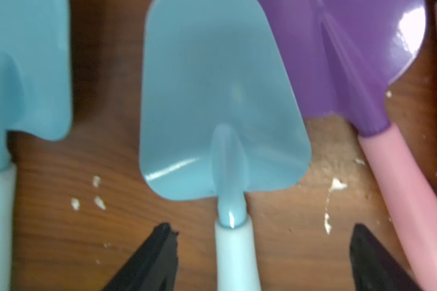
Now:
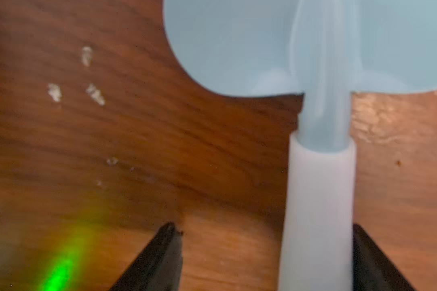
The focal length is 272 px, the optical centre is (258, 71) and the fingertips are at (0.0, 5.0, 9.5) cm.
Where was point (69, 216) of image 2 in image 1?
[74, 288]
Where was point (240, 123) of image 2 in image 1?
[188, 214]
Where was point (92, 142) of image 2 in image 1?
[95, 233]
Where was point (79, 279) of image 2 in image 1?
out of view
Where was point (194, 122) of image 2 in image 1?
[160, 215]
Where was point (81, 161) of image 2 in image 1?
[87, 247]
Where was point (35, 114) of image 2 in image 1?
[61, 218]
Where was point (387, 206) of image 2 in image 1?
[290, 261]
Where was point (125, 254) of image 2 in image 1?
out of view
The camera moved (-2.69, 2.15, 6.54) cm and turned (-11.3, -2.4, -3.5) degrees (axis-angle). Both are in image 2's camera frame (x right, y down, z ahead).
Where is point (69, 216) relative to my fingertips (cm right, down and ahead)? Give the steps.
In image 1: (74, 288)
Lens distortion: small
Without the rotation = (74, 288) rotated by (11.3, 2.4, 3.5) degrees = (101, 198)
Shift in x = 101 - 69 = 32 px
Pixels from centre = 101 - 258 = -157 px
Depth = (focal length × move right - pixels from centre × move ahead) / shift = (272 × (-2.69) - (-157) × 6.54) / 32 = (-731.68 - (-1026.78)) / 32 = 295.1 / 32 = 9.2 cm
Right of the camera ≈ -6.4 cm
Down from the camera ≈ 4.5 cm
From the fingertips = (right, down, depth) - fingertips = (-6.4, 4.5, 9.2) - (0.0, 5.0, 9.5) = (-6.4, -0.5, -0.3) cm
Between the fingers? no
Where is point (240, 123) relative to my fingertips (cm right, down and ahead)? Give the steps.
In image 1: (188, 214)
Lens distortion: small
Without the rotation = (188, 214) rotated by (11.3, 2.4, 3.5) degrees = (199, 147)
Shift in x = 199 - 240 = -41 px
Pixels from centre = 199 - 258 = -59 px
Depth = (focal length × move right - pixels from centre × move ahead) / shift = (272 × (-2.69) - (-59) × 6.54) / (-41) = (-731.68 - (-385.86)) / (-41) = -345.82 / (-41) = 8.4 cm
Right of the camera = (x - centre x) × depth / focal length = (240 - 258) × 8.4 / 272 = -0.6 cm
Down from the camera = (y - centre y) × depth / focal length = (123 - 71) × 8.4 / 272 = 1.6 cm
From the fingertips = (right, down, depth) - fingertips = (-0.6, 1.6, 8.4) - (0.0, 5.0, 9.5) = (-0.6, -3.4, -1.1) cm
Between the fingers? no
